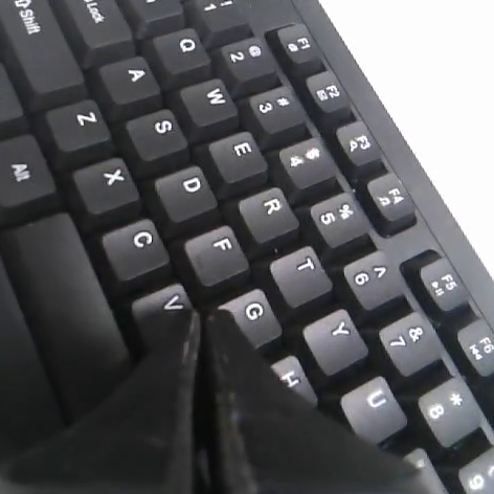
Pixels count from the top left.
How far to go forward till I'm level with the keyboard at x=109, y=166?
1.4 inches
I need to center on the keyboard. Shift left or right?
Left
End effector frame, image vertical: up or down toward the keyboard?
Up
